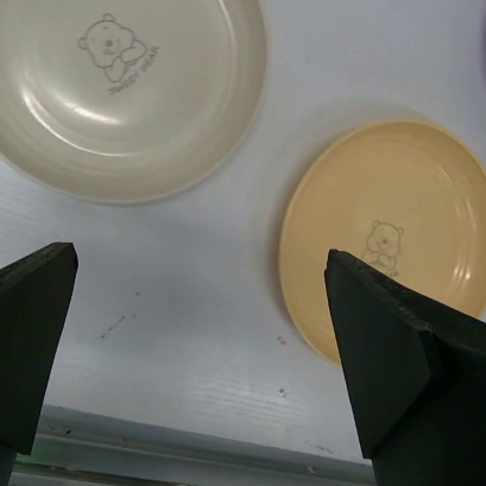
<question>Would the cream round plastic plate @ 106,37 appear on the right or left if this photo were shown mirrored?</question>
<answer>right</answer>
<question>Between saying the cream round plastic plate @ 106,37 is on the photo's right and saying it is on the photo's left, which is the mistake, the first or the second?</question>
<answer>the first</answer>
